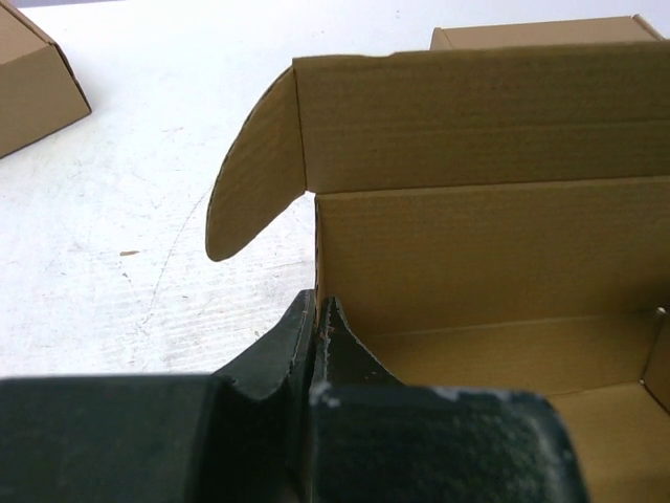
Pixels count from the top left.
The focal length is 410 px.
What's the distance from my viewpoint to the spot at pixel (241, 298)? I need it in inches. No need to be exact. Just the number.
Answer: 10
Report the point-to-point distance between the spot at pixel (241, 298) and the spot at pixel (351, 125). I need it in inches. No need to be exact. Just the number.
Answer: 7
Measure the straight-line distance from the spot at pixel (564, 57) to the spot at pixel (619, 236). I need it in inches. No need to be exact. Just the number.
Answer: 3
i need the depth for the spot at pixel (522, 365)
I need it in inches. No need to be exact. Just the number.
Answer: 8
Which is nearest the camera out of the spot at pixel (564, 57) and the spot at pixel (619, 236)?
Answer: spot at pixel (564, 57)
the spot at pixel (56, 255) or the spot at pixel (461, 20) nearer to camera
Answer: spot at pixel (56, 255)
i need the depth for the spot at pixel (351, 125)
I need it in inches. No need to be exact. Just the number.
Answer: 5
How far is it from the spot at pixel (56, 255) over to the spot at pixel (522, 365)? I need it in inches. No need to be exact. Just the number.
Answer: 12
